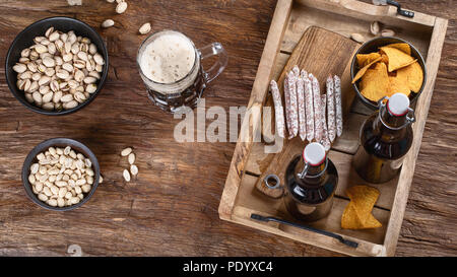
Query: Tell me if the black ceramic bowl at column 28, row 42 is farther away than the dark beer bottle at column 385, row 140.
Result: Yes
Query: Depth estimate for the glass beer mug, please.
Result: 36.6 in
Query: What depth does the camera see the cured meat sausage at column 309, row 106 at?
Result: 37.3 in
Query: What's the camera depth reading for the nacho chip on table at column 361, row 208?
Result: 36.2 in
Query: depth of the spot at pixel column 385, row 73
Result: 35.5 in
